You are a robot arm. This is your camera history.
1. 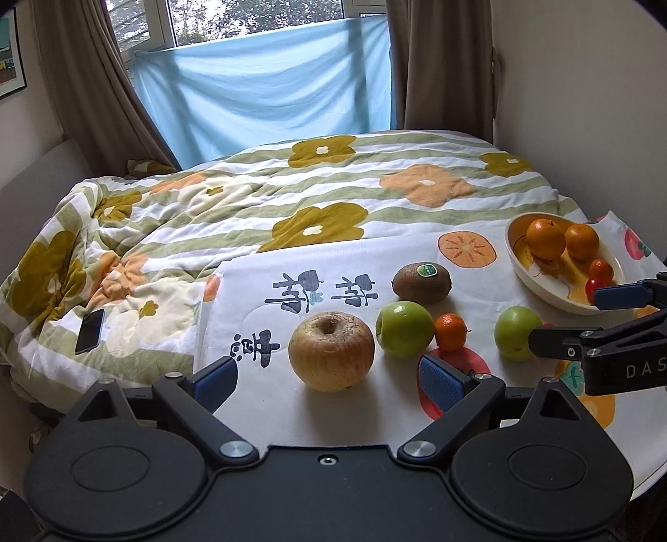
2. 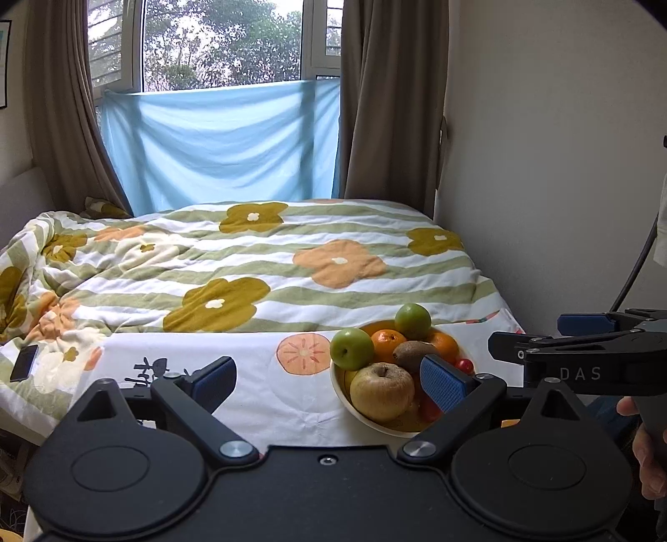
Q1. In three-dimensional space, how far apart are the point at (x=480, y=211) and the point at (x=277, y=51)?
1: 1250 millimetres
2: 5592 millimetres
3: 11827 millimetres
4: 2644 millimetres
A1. 1

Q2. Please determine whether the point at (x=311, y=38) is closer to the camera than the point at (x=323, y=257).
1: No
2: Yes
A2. 1

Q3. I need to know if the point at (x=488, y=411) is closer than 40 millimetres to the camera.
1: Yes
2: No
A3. 2

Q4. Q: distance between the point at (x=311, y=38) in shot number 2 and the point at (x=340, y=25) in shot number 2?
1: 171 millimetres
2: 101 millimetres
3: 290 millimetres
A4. 1

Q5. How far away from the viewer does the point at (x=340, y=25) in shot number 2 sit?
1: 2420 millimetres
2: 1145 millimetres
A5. 2

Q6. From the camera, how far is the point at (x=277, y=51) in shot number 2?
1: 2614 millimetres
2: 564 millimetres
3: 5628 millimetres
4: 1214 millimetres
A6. 4

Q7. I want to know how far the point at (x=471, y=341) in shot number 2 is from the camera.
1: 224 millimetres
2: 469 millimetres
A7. 2

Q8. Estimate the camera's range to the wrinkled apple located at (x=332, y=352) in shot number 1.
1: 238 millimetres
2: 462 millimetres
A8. 1

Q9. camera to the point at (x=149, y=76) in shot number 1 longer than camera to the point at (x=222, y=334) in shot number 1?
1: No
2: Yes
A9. 2

